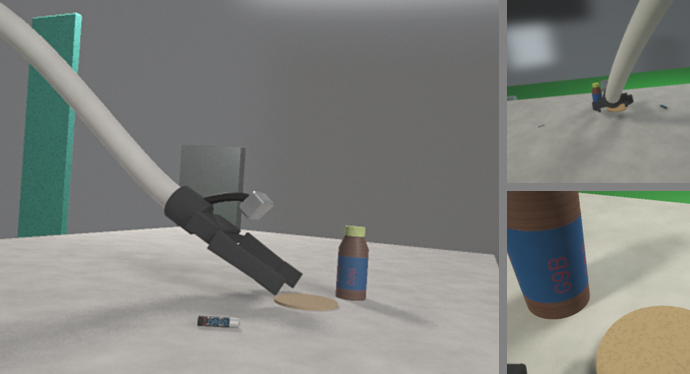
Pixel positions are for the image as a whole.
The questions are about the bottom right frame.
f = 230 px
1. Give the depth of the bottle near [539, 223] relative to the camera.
about 120 millimeters
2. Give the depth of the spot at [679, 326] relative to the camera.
about 142 millimeters
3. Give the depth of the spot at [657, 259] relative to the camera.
about 212 millimeters
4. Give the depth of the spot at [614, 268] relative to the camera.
about 204 millimeters
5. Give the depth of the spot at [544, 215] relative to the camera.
about 119 millimeters
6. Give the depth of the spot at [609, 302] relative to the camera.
about 170 millimeters
